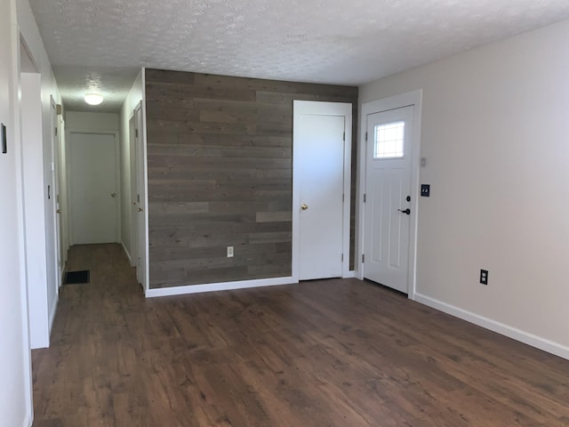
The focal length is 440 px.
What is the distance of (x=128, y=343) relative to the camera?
11.4 feet

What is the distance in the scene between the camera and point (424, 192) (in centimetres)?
446

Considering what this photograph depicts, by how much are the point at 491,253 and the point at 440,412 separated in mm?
1729

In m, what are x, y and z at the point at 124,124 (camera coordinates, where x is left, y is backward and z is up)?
(2.54, -7.04, 1.41)

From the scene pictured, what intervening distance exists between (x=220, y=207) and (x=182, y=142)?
2.68 ft

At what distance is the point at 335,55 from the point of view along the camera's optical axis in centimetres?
404

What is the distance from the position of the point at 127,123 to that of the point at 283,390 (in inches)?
193

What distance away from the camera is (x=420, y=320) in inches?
159

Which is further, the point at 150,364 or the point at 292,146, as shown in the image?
the point at 292,146

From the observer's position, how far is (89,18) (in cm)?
310

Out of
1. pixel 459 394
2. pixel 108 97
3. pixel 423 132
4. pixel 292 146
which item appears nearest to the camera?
pixel 459 394

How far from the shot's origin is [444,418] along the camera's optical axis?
2412mm

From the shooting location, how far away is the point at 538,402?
2.58 metres

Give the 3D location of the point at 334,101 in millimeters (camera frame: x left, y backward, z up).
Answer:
(-614, -5434, 1364)

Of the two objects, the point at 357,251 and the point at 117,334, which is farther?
the point at 357,251

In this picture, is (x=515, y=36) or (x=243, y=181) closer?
(x=515, y=36)

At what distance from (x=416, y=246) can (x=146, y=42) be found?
3195mm

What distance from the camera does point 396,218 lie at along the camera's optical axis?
193 inches

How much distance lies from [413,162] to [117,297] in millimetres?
3441

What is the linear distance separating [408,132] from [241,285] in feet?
8.23

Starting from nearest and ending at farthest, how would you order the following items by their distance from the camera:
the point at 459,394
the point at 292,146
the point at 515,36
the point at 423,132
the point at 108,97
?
the point at 459,394
the point at 515,36
the point at 423,132
the point at 292,146
the point at 108,97

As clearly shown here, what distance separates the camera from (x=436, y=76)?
4254 mm

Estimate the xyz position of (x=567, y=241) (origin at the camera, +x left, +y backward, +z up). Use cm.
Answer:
(-202, -317, -20)
